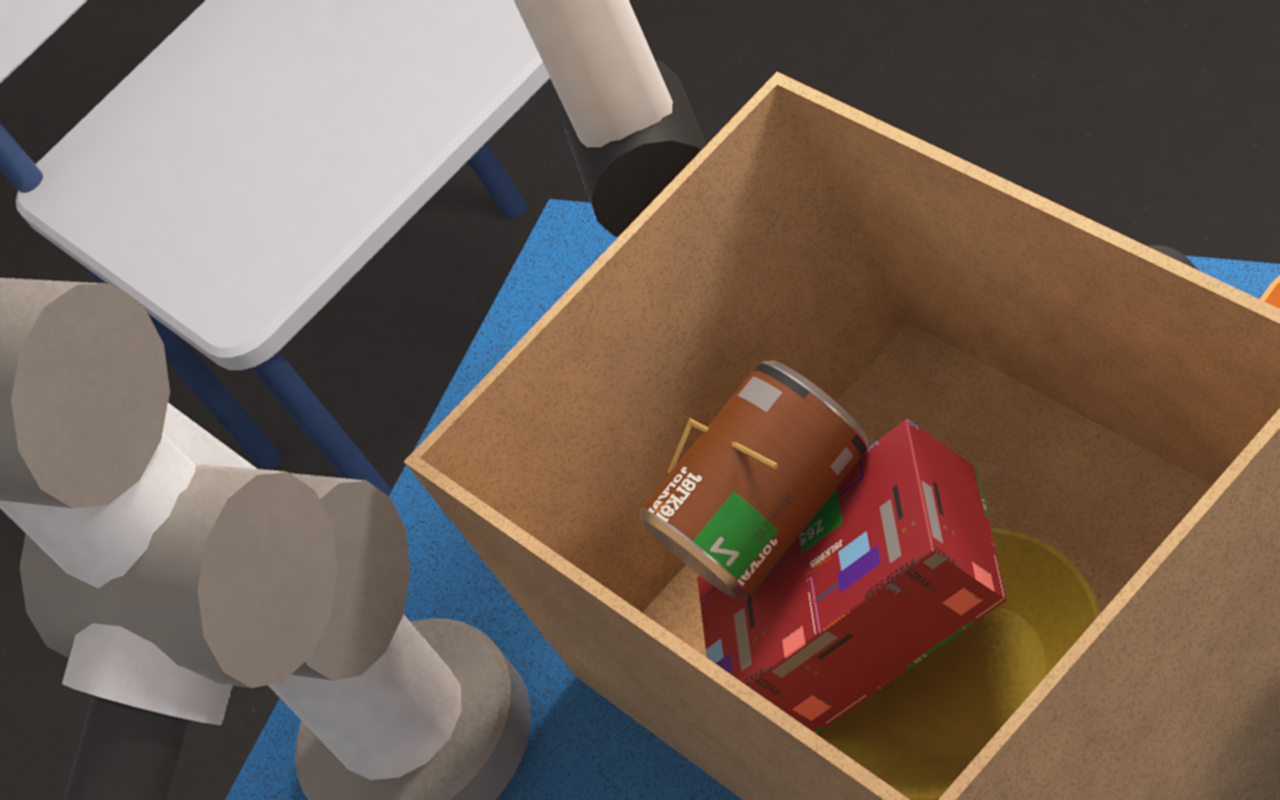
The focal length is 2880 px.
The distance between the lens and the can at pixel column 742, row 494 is 4.9 feet.
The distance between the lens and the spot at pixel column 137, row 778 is 4.6 feet.
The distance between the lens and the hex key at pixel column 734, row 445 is 4.9 feet.
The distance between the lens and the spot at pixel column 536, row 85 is 8.3 feet.
